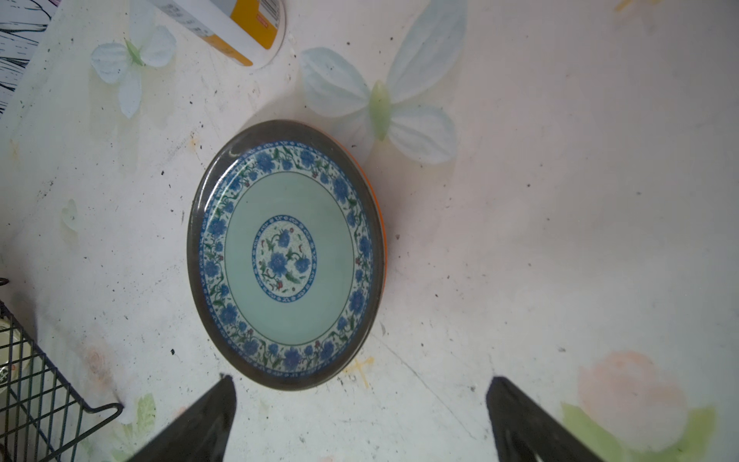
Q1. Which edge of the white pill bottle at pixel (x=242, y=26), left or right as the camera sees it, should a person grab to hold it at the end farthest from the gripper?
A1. Left.

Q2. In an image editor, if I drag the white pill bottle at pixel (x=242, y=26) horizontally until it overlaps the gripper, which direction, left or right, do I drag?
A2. Right.

